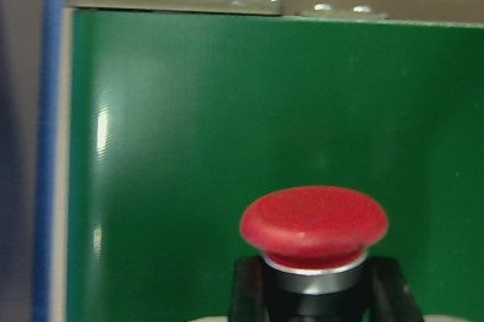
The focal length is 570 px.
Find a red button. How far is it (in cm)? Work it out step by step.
Pixel: (306, 228)
Opposite edges: (240, 227), (386, 227)
Size in the image = 386 - 240 = 146 px
Actual size: about 3.7 cm
Depth = focal length * actual size / size in the image = 570 * 3.7 / 146 = 14.4 cm
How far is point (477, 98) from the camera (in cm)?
21.1
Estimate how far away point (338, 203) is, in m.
0.152
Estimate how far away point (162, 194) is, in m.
0.215
